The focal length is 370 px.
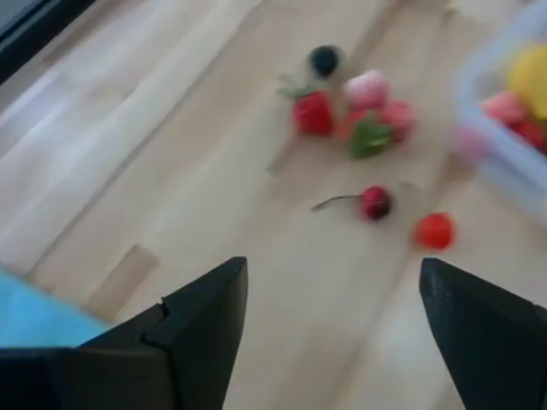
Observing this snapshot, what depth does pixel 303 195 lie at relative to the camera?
0.267m

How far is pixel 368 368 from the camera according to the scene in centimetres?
22.4

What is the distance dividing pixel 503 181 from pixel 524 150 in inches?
2.54

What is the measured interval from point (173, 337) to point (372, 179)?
227 millimetres

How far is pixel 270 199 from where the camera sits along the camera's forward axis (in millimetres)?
268

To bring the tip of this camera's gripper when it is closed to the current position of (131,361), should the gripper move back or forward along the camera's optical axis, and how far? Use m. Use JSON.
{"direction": "back", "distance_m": 0.058}

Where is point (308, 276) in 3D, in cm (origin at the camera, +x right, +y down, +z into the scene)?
(2.4, 4.8, 24.7)

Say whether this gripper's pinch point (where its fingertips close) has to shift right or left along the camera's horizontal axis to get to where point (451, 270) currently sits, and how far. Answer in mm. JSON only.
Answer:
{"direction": "right", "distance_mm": 27}

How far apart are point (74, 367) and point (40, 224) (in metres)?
0.277

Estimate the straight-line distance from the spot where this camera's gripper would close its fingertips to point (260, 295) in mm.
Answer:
145

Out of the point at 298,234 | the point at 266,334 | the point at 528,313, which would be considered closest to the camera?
the point at 528,313

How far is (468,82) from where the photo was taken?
0.292 metres

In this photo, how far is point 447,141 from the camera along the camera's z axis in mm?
274

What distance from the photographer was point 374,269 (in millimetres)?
245

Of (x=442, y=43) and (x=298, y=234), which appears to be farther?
(x=442, y=43)

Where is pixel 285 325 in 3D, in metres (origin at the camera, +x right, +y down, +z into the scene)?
(0.008, 0.078, 0.237)

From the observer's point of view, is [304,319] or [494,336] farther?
[304,319]

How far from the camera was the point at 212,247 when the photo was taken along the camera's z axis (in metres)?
0.259

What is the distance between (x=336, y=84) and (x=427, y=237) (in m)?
0.144

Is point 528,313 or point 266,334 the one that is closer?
point 528,313

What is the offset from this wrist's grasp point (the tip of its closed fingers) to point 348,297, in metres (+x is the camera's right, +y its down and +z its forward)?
(0.031, 0.041, 0.132)

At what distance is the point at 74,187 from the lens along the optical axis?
0.284 m

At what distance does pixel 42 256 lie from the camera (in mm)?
267

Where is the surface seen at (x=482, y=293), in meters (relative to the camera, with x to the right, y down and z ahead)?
(0.046, 0.019, 0.077)

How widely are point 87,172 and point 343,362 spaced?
0.229 metres

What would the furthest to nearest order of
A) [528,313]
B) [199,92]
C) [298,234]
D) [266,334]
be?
[199,92] > [298,234] > [266,334] > [528,313]

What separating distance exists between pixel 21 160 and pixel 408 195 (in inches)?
11.57
